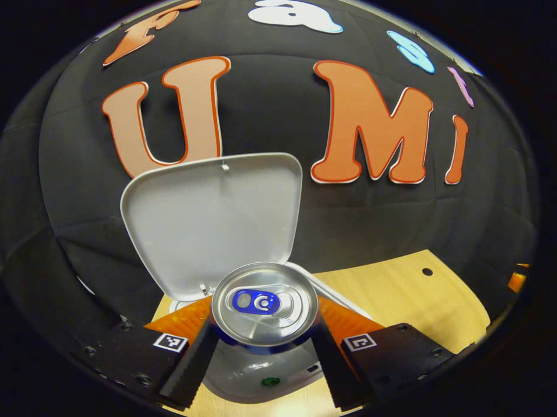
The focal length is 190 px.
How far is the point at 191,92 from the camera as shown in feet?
0.822

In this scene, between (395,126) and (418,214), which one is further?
(418,214)

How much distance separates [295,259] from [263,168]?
1.256ft

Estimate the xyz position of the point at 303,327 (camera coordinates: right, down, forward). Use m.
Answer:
(0.017, 0.080, 0.089)

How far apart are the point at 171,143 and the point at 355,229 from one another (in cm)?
50.7

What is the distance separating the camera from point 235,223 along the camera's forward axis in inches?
8.27

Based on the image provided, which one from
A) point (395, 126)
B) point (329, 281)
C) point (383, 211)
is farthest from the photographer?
point (329, 281)

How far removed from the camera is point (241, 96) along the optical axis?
280 millimetres

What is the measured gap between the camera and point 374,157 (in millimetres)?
364

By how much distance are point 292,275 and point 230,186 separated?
0.119 m

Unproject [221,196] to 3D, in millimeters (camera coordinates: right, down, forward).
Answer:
(-58, -15, 185)

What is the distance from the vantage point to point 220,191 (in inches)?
7.14

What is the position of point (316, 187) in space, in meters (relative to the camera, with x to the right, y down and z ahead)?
(0.083, -0.051, 0.397)

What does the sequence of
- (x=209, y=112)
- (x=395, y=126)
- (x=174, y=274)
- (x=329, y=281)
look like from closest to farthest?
1. (x=174, y=274)
2. (x=209, y=112)
3. (x=395, y=126)
4. (x=329, y=281)

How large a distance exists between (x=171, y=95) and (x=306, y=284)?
421 mm

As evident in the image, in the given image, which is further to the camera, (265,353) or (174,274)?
(174,274)

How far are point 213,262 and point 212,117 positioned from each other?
0.904ft

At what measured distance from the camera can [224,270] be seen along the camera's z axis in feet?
0.756

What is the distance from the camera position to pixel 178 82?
9.07 inches

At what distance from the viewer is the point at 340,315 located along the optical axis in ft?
0.315

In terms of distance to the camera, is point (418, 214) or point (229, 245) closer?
point (229, 245)

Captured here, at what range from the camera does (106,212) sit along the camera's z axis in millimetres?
334

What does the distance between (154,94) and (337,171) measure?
0.439 meters
